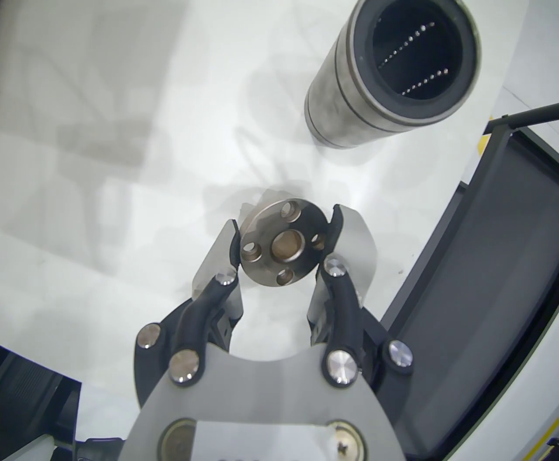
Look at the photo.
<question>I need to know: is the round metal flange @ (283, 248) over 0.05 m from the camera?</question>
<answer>yes</answer>
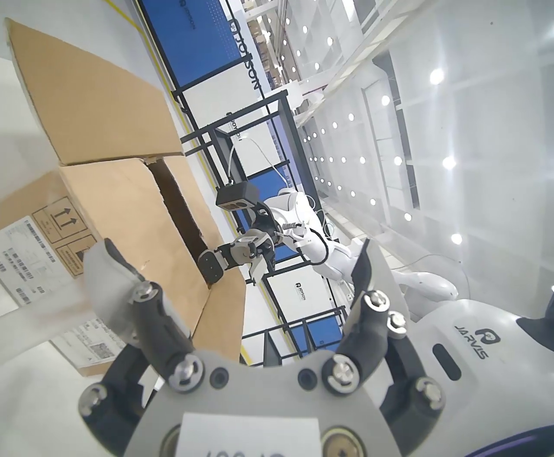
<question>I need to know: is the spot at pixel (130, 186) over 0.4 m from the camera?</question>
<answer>no</answer>
